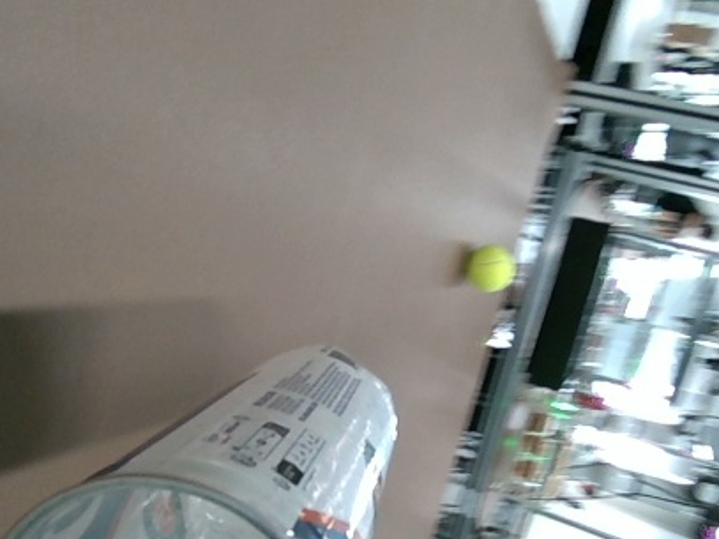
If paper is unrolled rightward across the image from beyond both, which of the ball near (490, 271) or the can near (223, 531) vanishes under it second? the ball
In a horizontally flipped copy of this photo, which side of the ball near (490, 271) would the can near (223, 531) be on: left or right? right
